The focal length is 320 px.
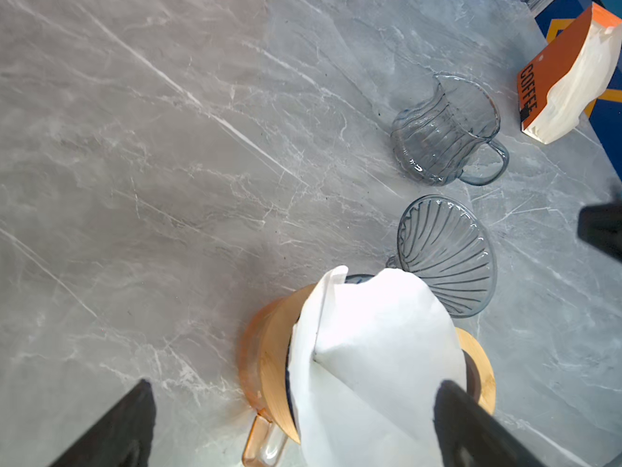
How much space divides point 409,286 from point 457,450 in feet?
0.307

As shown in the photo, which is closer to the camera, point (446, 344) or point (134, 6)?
point (446, 344)

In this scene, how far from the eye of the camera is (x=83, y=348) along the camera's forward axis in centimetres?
25.6

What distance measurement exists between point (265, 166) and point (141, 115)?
13.9cm

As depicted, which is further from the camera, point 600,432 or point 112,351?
point 600,432

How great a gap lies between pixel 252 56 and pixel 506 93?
447 mm

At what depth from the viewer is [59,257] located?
10.48 inches

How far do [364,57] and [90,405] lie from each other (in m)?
0.497

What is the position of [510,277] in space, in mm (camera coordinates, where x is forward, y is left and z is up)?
(440, -265, -53)

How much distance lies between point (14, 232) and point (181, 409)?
199mm

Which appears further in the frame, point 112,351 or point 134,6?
point 134,6

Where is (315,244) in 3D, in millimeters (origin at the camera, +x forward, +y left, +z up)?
(353, -4, -10)

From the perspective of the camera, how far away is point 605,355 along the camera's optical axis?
0.458 metres

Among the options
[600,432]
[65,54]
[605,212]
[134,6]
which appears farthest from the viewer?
[600,432]

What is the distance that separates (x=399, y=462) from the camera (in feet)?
0.523

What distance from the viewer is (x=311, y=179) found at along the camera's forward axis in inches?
14.72

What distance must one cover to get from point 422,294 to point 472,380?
0.227 m

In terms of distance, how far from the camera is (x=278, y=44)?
41.3cm

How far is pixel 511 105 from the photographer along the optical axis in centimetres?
55.3

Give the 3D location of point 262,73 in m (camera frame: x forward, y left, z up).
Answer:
(0.391, 0.062, 0.190)

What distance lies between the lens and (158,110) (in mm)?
331

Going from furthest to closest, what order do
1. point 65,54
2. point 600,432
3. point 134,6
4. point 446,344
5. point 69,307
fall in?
point 600,432 → point 134,6 → point 65,54 → point 69,307 → point 446,344

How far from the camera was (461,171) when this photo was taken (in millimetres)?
419
